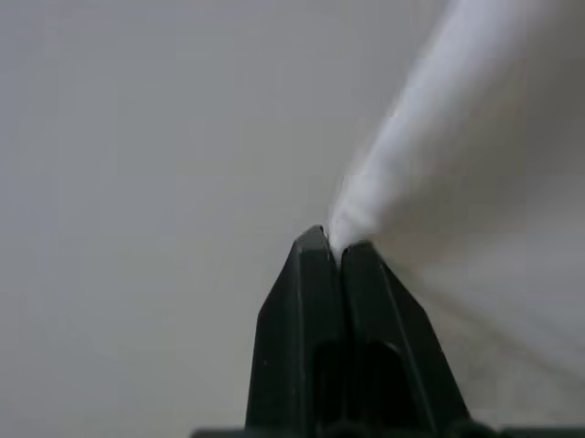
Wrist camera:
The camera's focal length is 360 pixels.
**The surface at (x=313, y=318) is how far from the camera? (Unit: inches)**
2.5 in

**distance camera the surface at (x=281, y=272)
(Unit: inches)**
3.1 in

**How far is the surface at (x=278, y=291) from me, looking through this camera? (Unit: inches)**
2.9 in

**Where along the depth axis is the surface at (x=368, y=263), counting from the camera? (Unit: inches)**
2.9 in

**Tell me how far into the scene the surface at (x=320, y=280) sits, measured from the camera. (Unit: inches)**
2.8 in

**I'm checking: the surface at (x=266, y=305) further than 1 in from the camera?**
yes

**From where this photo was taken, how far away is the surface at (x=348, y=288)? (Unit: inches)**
2.8 in

